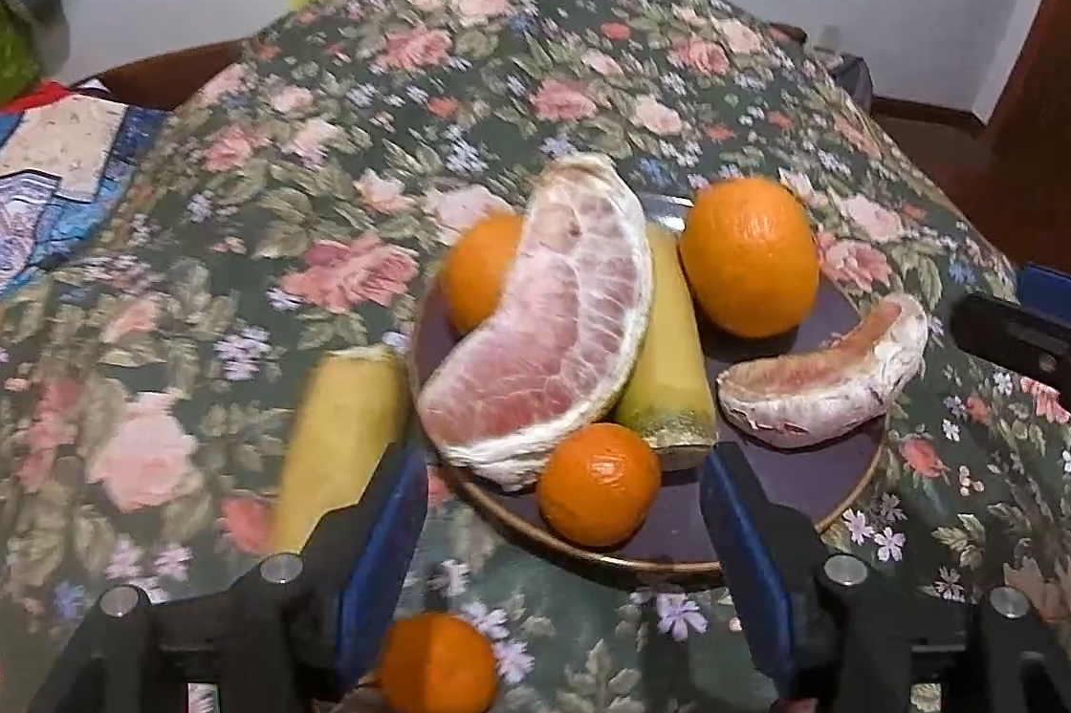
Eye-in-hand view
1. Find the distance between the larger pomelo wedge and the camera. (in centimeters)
18.2 cm
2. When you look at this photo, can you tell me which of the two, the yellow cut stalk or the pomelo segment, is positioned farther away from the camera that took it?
the pomelo segment
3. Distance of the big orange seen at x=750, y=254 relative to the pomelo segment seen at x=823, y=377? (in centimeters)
5.4 cm
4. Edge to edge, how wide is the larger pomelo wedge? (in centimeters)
4.7 cm
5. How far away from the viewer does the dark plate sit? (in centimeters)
19.3 cm
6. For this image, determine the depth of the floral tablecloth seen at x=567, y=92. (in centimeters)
40.5 cm
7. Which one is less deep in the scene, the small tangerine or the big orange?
the small tangerine
